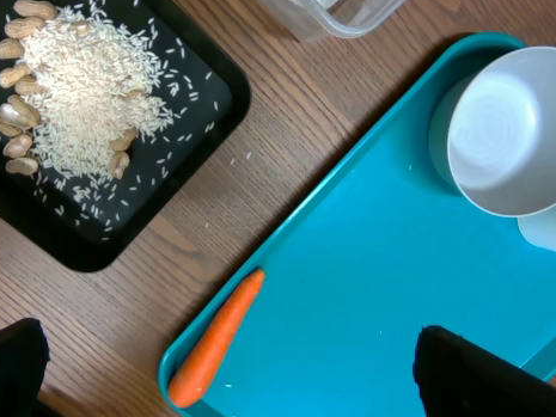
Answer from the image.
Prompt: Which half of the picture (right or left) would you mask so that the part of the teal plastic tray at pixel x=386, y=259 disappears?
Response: right

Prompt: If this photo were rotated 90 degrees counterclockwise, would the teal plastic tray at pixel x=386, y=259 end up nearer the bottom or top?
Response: top

